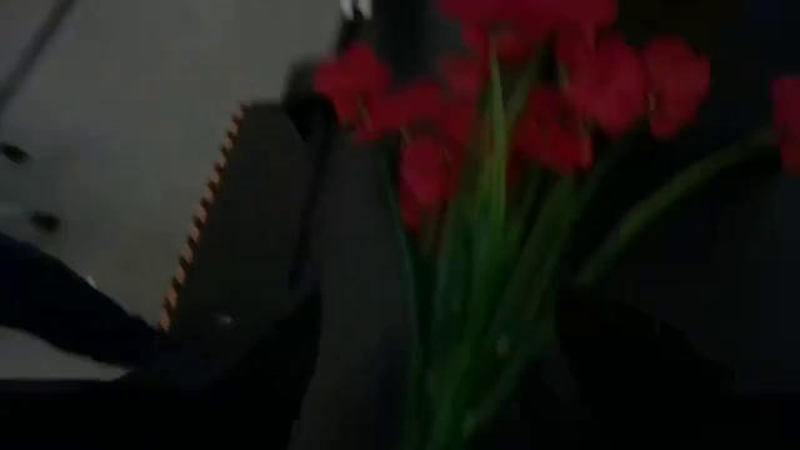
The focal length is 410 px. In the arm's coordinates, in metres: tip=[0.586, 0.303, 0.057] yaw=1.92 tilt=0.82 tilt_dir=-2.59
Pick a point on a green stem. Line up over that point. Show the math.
Green stem: at (693, 176)
Going straight down, the gripper lands at: (447, 307)
Error right in the picture ≈ 0.085 m
Error up in the picture ≈ 0.048 m
Picture right, in the arm's axes = (cos(yaw), sin(yaw)) = (cos(1.92), sin(1.92)) = (-0.342, 0.940)
Picture up, in the arm's axes = (-sin(yaw), cos(yaw)) = (-0.940, -0.342)
Move = error right · picture right + error up · picture up = 0.085 · (-0.342, 0.940) + 0.048 · (-0.940, -0.342) = (-0.074, 0.063) m
Target = tip + move = (0.586, 0.303) + (-0.074, 0.063) = (0.512, 0.366) m
Distance to move = √((-0.074)² + 0.063²) = 0.097 m
Already lined up (within 0.02 m)? 0.097 ≥ 0.02, so no
